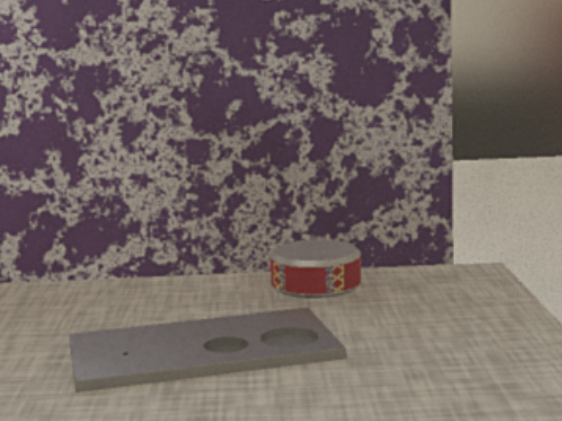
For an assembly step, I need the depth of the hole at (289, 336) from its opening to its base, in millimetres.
6 mm.
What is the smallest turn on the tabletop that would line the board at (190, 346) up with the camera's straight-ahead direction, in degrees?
76 deg.
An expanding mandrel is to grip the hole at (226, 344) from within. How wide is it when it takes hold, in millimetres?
35 mm.
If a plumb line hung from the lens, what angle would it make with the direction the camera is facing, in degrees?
77 deg.
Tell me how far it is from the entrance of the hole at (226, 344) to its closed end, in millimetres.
7 mm.
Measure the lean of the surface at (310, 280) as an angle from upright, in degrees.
0 deg.
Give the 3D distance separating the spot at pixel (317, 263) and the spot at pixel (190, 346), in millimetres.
173 mm.
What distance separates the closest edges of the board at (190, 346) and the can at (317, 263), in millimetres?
47 mm.
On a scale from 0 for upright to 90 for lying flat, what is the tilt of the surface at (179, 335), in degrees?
90 deg.
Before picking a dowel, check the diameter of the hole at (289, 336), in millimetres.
46 mm.
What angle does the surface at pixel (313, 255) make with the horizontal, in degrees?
2 deg.
